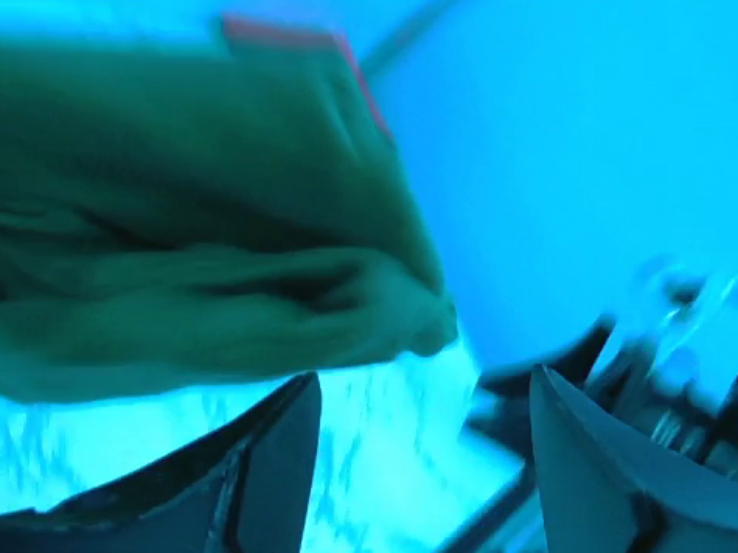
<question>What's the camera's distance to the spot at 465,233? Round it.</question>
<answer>92cm</answer>
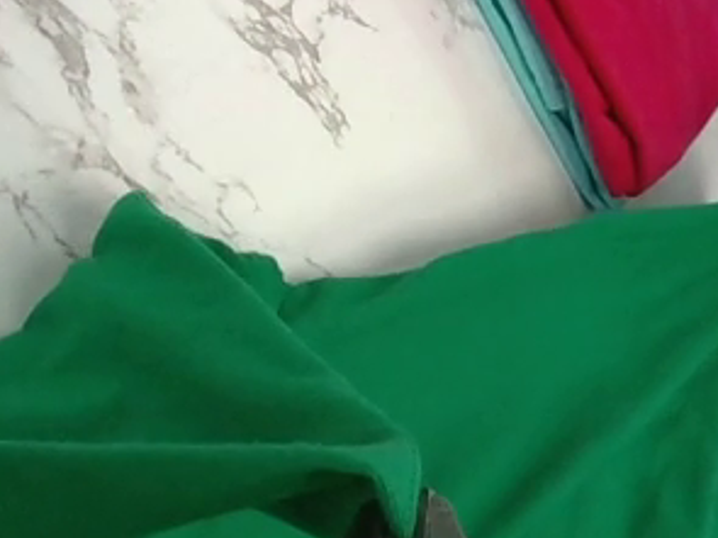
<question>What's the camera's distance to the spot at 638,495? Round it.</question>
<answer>36cm</answer>
